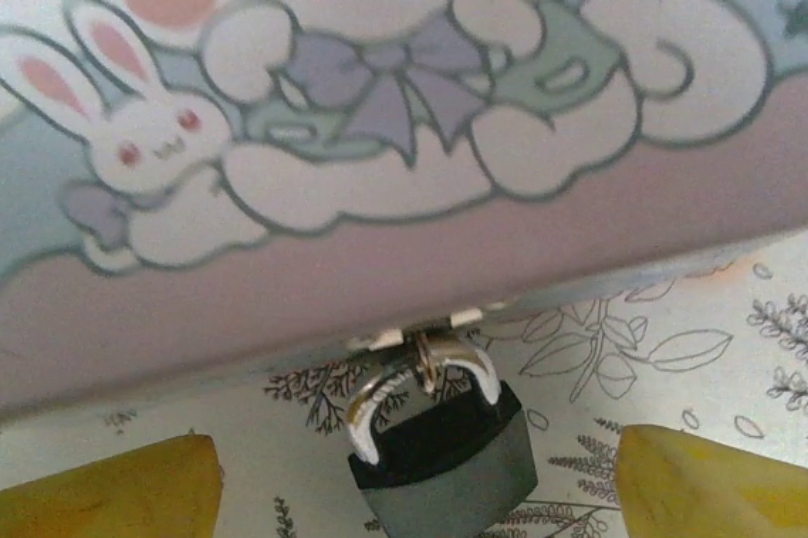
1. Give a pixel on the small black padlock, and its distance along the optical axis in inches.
(445, 471), 4 inches
